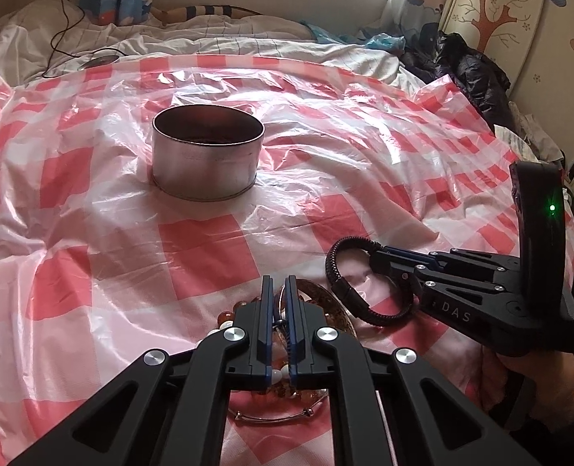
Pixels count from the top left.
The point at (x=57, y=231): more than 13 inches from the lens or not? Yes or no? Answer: No.
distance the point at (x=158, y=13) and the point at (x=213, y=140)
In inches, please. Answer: 31.4 inches.
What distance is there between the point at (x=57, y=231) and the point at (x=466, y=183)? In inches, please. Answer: 21.5 inches.
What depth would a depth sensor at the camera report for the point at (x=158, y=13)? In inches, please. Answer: 21.6 inches.
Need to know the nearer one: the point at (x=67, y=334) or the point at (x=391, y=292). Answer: The point at (x=67, y=334).
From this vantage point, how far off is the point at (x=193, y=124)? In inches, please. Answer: 8.8 inches.
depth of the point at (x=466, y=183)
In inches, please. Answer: 14.3 inches.
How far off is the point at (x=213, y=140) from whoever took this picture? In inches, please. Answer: 9.4 inches.
